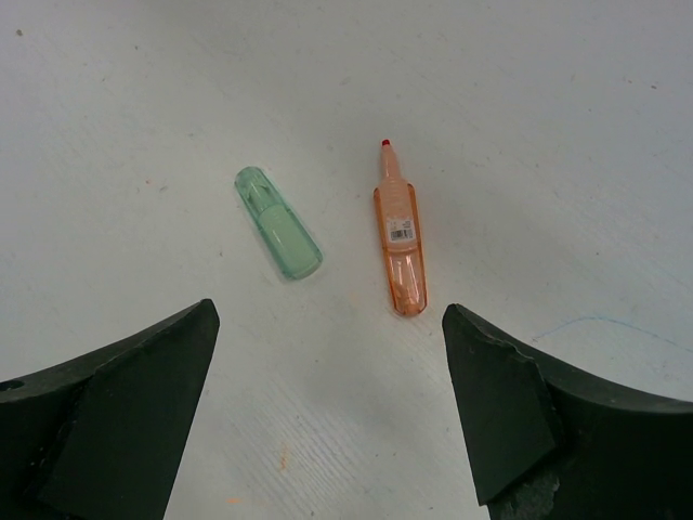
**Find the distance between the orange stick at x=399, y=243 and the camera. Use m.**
0.260

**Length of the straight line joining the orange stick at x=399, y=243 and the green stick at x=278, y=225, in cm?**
7.8

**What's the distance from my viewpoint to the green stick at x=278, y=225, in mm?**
274

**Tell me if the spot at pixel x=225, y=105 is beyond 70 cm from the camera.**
nope

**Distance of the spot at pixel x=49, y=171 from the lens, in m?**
0.313

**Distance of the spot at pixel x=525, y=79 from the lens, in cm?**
29.2

